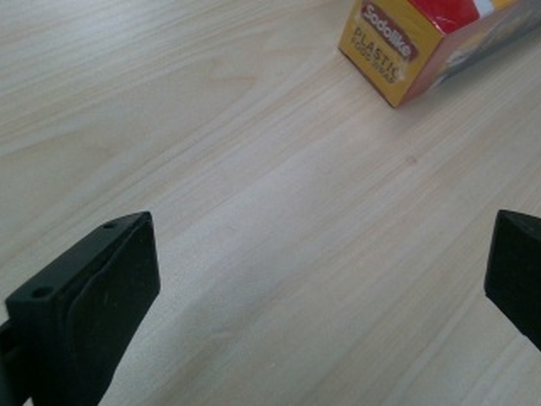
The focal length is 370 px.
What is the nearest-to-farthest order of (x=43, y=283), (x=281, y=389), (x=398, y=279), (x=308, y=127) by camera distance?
(x=43, y=283), (x=281, y=389), (x=398, y=279), (x=308, y=127)

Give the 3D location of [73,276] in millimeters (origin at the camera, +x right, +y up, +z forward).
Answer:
(-34, -13, 65)

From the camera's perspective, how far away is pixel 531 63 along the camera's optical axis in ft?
0.758

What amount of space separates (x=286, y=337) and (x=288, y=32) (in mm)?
167

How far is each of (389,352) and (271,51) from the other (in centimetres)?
16.6

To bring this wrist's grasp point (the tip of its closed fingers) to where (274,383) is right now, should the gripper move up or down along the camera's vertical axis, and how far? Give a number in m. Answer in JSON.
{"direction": "down", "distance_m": 0.063}

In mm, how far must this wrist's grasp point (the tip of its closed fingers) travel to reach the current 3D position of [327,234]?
58

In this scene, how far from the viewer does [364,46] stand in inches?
7.76

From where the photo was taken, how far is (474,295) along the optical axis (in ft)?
0.541

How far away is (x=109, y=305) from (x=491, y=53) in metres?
0.258

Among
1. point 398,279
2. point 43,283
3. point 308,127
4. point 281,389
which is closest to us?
point 43,283

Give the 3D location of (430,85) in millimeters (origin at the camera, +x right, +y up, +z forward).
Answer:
(90, 66, 202)

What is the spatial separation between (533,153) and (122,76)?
22.7 cm

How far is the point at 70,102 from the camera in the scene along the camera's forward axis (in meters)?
0.178

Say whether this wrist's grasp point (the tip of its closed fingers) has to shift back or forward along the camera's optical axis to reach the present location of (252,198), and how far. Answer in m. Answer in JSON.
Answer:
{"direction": "forward", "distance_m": 0.058}

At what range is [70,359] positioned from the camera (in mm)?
62

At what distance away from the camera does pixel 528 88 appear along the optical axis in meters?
0.221

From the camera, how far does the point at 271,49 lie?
20.7cm

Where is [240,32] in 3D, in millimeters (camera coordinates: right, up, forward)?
(-17, 97, 209)

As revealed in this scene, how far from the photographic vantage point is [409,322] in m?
0.158

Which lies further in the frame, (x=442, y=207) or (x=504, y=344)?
(x=442, y=207)

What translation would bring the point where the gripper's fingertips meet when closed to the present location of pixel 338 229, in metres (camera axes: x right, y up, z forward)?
(0.018, -0.005, 0.058)

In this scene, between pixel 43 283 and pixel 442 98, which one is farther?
pixel 442 98

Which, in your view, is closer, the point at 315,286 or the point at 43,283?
the point at 43,283

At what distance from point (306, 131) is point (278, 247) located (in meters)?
0.064

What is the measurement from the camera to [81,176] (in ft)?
0.541

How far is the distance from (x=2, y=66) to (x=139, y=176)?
89 mm
